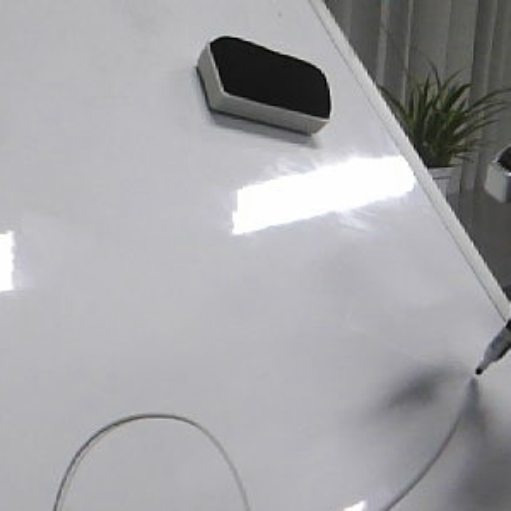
the black eraser at (257, 84) maximum length (cm) = 11
the black eraser at (257, 84) span across (cm) = 6
